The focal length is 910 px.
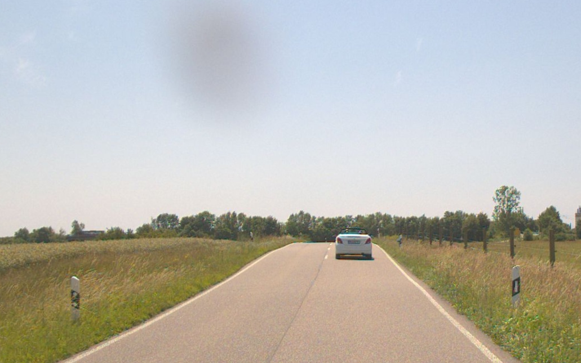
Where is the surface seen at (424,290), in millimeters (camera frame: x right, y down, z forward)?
(3240, 2530, 21882)

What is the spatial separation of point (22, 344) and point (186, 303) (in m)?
8.38

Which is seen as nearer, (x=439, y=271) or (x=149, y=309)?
(x=149, y=309)

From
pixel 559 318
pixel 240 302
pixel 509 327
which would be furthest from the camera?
pixel 240 302

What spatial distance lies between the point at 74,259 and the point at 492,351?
79.8 feet

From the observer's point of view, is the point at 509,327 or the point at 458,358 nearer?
the point at 458,358

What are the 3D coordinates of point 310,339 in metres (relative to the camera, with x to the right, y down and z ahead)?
(0.28, 2.13, 12.82)

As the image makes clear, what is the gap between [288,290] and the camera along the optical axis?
74.2ft

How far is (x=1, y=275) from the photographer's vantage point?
2661cm

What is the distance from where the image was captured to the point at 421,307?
17842 mm

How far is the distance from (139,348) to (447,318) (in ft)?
18.5

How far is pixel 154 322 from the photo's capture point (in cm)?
1684

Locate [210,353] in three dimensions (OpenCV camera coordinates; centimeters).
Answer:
(-102, 211, 1170)

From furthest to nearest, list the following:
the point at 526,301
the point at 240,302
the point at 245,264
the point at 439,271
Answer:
1. the point at 245,264
2. the point at 439,271
3. the point at 240,302
4. the point at 526,301

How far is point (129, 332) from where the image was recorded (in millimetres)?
15209

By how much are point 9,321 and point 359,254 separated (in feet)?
91.9

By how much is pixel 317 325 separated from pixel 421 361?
4.36 meters

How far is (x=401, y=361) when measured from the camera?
10.5m

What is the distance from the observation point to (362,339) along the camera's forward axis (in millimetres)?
12672

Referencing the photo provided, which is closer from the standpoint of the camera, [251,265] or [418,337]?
[418,337]

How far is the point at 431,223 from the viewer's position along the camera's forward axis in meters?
51.4

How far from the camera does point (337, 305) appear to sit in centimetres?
1818

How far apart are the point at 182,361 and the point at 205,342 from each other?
187 centimetres
